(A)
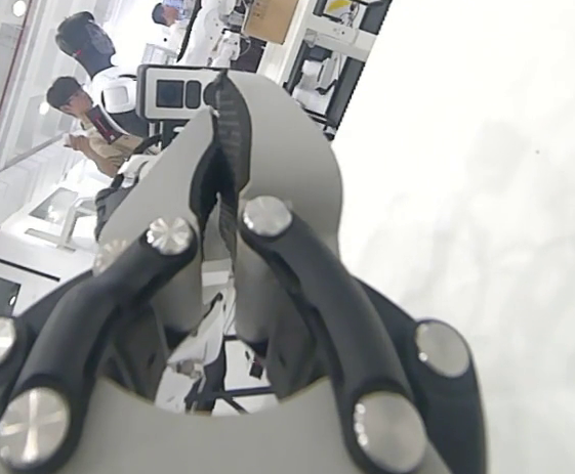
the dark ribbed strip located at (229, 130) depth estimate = 0.112 m
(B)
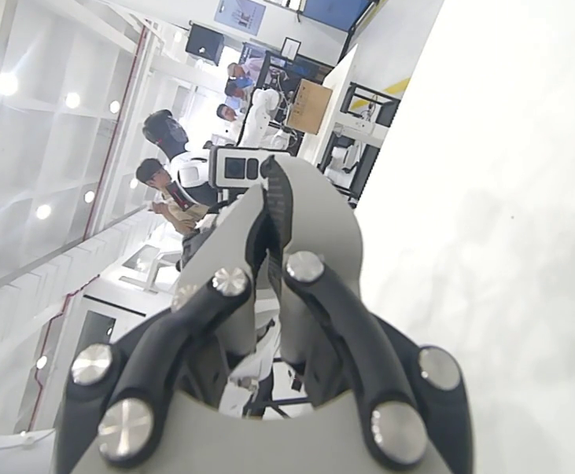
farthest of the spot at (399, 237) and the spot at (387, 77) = the spot at (387, 77)
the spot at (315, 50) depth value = 4.069 m
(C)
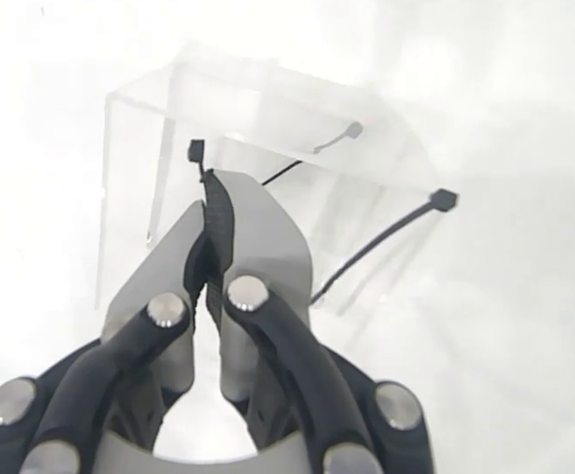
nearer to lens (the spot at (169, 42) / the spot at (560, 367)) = the spot at (169, 42)
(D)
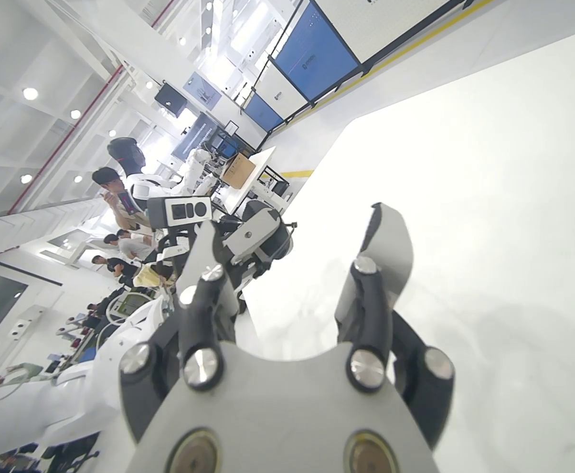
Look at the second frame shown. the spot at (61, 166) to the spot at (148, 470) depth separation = 4.014 m
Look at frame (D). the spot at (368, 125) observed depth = 0.519 m
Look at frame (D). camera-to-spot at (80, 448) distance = 2.933 m
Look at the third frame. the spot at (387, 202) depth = 0.154 m
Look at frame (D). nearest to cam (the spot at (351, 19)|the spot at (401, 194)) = the spot at (401, 194)
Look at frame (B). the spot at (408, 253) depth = 0.381 m
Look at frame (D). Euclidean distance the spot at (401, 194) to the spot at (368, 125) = 0.296 m
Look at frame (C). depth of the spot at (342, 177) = 0.149 m
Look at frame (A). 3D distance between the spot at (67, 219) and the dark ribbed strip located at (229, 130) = 5.839 m
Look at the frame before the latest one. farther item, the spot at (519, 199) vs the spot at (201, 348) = the spot at (201, 348)
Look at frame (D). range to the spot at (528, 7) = 1.082 m
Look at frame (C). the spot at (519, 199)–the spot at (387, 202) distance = 0.040 m
